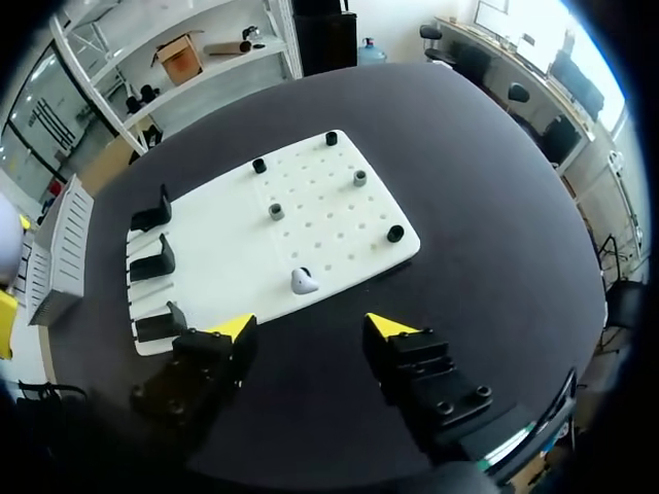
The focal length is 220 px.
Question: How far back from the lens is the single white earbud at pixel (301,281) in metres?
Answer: 0.131 metres.

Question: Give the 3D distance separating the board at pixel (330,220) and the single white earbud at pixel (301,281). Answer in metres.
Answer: 0.070 metres.

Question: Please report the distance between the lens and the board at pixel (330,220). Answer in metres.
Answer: 0.184 metres.

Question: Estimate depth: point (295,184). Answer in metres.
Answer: 0.202 metres.

